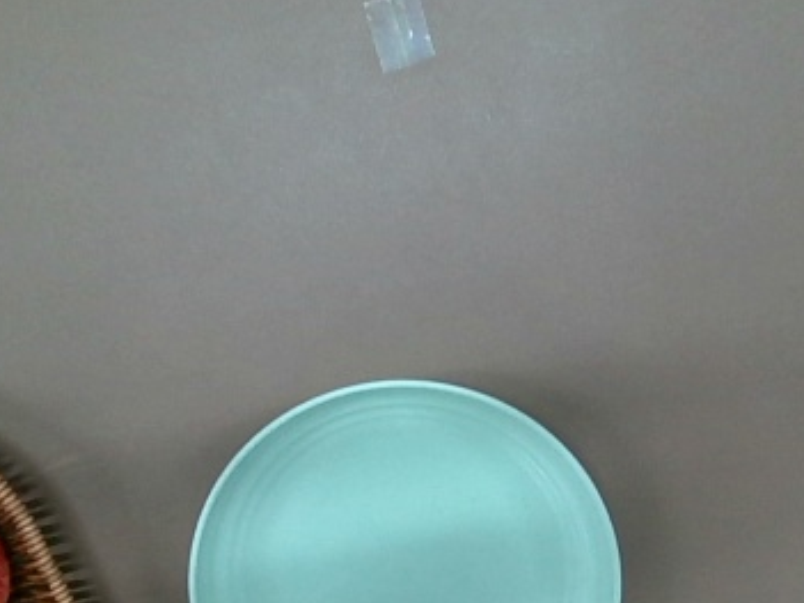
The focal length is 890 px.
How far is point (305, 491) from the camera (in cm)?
41.6
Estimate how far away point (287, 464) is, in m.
0.411
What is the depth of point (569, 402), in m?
0.414
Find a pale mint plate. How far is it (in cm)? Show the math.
Position in the image: (404, 528)
Edges: (191, 583), (619, 583)
Size in the image = 619 − 191 = 428 px
True size ≈ 19.6 cm
Distance from the camera = focal length × true size / size in the image = 890 × 19.6 / 428 = 40.8 cm
